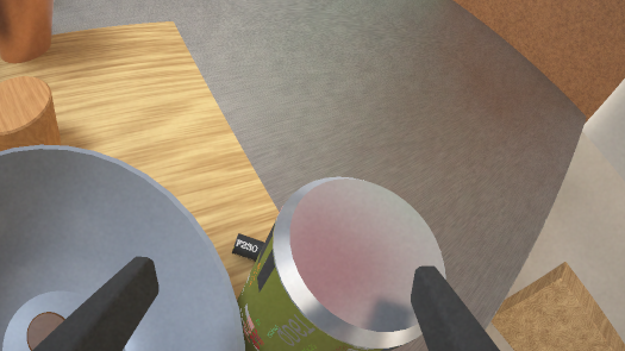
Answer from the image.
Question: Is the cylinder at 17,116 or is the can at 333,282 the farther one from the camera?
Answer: The cylinder is further.

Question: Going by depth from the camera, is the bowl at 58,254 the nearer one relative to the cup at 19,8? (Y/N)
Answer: Y

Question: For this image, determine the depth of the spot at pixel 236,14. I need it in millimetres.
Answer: Somewhere near 445mm.

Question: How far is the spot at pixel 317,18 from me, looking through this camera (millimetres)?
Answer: The depth is 525mm.

